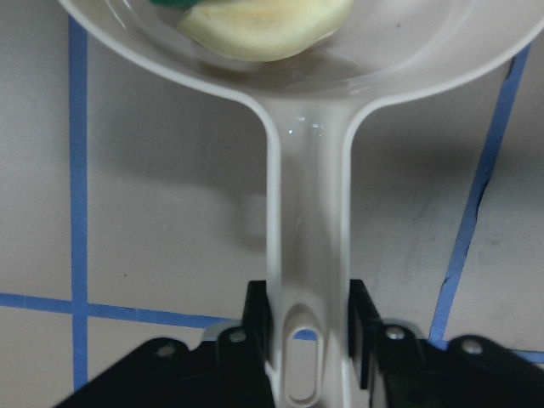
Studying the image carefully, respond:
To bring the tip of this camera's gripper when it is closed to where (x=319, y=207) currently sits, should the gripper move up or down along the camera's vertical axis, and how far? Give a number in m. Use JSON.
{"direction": "up", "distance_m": 0.037}

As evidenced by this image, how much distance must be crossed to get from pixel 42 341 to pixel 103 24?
8.31 inches

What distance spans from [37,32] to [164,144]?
85mm

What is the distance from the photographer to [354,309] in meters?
0.134

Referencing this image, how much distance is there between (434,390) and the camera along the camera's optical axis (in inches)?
3.11

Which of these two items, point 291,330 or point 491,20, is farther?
point 491,20

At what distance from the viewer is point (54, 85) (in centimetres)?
21.5

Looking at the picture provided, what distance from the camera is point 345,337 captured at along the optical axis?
142mm

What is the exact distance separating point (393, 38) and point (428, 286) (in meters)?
0.154

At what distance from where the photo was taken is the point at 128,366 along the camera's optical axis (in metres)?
0.095

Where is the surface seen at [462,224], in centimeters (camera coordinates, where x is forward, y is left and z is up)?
(24.7, -11.4, -1.4)

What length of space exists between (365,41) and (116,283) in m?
0.203

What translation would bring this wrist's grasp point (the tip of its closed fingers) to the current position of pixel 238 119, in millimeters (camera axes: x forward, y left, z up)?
(65, 34, 86)

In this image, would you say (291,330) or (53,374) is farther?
(53,374)

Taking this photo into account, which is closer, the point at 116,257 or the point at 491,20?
the point at 491,20

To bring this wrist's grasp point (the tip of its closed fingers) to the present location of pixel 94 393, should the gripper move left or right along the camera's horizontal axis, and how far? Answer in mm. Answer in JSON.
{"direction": "left", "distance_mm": 51}

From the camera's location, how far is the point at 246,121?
224mm

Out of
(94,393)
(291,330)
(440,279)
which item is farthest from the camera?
(440,279)

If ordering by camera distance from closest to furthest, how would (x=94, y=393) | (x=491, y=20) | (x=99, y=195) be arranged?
(x=94, y=393) < (x=491, y=20) < (x=99, y=195)

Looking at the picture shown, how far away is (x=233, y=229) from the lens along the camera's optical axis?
243 millimetres

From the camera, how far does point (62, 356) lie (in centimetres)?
26.5

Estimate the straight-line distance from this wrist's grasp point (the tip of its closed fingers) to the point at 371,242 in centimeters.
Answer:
10.1

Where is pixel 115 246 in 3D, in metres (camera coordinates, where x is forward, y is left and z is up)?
(0.243, 0.100, -0.027)

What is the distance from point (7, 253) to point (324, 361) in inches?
8.19

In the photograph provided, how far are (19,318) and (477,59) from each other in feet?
0.983

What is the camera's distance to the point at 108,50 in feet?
0.691

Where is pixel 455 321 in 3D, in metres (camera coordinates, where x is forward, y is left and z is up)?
(0.268, -0.119, -0.080)
